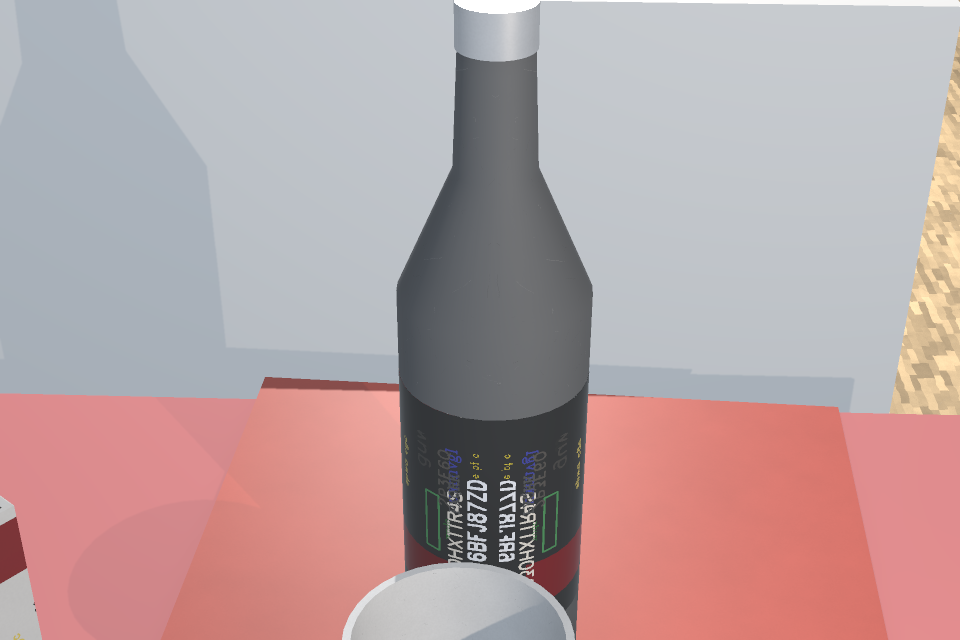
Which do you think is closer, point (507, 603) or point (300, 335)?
point (507, 603)

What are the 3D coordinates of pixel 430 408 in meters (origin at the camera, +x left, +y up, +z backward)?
(0.019, -0.034, -0.550)

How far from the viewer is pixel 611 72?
96.5 centimetres

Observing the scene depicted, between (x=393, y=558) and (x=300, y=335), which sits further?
(x=300, y=335)

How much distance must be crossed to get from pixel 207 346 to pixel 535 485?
1.894 feet

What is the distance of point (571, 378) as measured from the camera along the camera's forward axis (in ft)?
1.80

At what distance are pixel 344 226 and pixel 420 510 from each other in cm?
47.9

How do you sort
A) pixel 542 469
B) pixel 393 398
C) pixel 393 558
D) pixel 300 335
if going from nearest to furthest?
pixel 542 469, pixel 393 558, pixel 393 398, pixel 300 335

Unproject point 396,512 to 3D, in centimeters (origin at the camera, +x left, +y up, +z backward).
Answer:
(4.3, -9.8, -73.2)

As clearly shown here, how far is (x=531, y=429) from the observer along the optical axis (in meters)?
0.55

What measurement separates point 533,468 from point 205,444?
0.933 feet

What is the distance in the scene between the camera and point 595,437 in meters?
0.79

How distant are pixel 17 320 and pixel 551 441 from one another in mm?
651

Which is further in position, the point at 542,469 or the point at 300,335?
the point at 300,335

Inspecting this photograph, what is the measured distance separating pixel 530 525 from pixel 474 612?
4.6 centimetres

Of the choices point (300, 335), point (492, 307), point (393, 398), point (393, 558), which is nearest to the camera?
point (492, 307)

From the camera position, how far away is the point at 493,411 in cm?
54.0

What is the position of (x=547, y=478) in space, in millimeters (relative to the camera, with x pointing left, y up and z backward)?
(-26, -62, -564)

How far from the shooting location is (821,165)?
3.263 ft

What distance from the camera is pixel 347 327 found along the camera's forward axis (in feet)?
3.53

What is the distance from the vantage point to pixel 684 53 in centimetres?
95.6

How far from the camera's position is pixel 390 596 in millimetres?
529

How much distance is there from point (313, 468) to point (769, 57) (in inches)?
16.70
